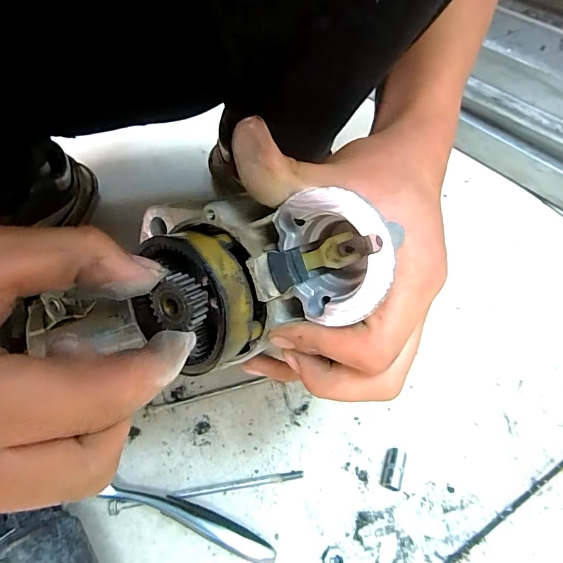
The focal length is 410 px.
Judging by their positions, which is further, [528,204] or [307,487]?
[528,204]

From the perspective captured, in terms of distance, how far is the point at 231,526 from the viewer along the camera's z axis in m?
0.246

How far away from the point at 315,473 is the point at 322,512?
0.024 m

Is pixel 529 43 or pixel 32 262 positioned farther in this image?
pixel 529 43

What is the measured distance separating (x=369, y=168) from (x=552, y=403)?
0.263 metres

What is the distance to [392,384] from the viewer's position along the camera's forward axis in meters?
0.163

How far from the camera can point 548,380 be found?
0.326 metres

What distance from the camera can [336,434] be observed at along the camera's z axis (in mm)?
295

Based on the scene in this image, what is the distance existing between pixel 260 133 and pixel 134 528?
0.255 m

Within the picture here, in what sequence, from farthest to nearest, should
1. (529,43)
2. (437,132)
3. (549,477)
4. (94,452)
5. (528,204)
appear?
(528,204) > (529,43) > (549,477) > (437,132) > (94,452)

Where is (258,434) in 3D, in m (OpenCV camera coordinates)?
(-0.017, 0.111, 0.294)

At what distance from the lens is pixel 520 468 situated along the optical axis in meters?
0.283

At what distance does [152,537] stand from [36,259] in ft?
0.705

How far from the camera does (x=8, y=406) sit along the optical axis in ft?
0.305

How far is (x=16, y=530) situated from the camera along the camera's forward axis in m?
0.216

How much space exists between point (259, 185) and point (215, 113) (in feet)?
0.906

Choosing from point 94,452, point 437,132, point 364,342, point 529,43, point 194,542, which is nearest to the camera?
point 94,452

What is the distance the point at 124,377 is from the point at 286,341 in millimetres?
66

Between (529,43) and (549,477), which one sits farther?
(529,43)

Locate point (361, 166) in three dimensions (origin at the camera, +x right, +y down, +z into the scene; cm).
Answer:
(3.4, -4.9, 17.1)

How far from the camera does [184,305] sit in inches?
5.55

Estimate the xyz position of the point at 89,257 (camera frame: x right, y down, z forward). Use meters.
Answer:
(-0.060, -0.008, 0.127)

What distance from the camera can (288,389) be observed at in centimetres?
31.4
